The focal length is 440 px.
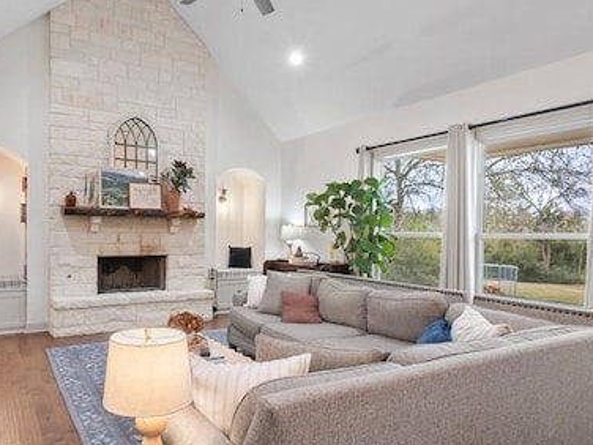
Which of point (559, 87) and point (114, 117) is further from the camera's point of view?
point (114, 117)

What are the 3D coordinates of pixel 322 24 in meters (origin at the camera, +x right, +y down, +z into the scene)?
(0.24, -2.17, 4.99)

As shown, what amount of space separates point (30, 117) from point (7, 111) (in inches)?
10.4

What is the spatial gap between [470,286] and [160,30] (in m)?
5.01

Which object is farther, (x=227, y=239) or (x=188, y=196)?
(x=227, y=239)

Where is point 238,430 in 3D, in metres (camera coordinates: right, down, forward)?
(-0.19, 0.66, 1.36)

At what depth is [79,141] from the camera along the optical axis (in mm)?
5172

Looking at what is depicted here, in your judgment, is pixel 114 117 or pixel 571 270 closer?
pixel 571 270

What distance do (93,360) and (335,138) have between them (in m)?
4.35

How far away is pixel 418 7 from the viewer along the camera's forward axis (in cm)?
438

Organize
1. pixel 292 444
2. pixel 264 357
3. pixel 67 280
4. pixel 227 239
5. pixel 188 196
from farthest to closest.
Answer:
pixel 227 239, pixel 188 196, pixel 67 280, pixel 264 357, pixel 292 444

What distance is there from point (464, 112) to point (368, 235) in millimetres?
1653

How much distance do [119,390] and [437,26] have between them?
438cm

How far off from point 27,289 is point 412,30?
16.8 ft

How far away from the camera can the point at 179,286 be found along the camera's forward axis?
5.92 m

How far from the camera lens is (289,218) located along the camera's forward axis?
7.14 metres

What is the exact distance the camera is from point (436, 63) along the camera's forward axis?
192 inches

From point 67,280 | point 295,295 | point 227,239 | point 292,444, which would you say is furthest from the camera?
point 227,239

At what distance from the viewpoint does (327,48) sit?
17.2 ft

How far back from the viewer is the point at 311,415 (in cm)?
123

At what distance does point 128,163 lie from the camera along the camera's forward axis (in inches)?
220

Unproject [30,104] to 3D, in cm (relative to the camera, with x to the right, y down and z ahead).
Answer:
(-326, -144, 490)

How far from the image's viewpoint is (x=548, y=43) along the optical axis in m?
4.23
